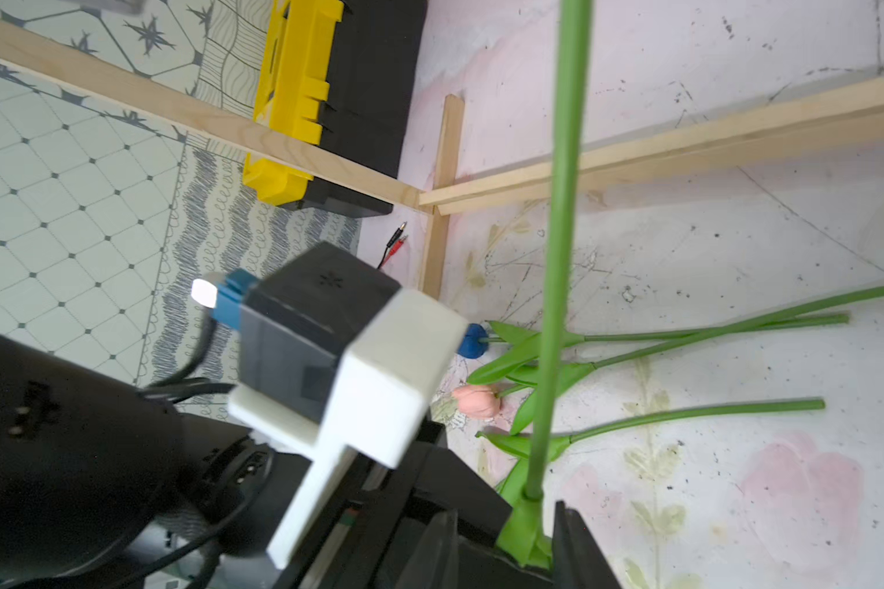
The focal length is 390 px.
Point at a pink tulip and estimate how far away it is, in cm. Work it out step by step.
Position in the image: (476, 398)
Opposite edges: (456, 402), (499, 402)
Size in pixels = 499 - 456 = 43 px
Real size ~ 4.1 cm
Distance = focal length * real size / size in pixels = 390 * 4.1 / 43 = 37.2 cm
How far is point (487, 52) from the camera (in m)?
0.481
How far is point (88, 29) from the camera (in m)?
0.490
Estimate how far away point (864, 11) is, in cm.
21.9
